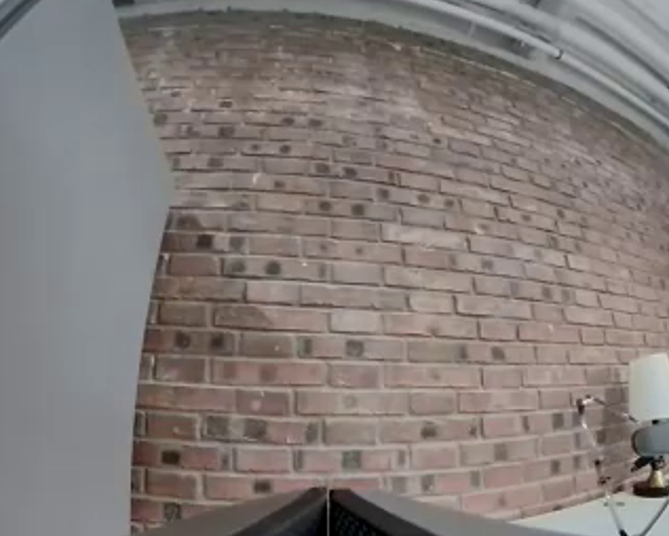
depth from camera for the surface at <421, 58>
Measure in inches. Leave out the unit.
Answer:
46.6
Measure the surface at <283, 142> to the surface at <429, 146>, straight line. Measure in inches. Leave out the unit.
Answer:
16.8
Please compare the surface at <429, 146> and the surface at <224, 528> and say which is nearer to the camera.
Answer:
surface at <224, 528>
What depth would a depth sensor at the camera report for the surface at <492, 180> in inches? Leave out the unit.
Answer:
37.1
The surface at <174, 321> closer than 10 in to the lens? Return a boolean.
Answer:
False
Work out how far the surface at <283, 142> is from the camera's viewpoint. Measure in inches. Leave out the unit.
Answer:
33.9
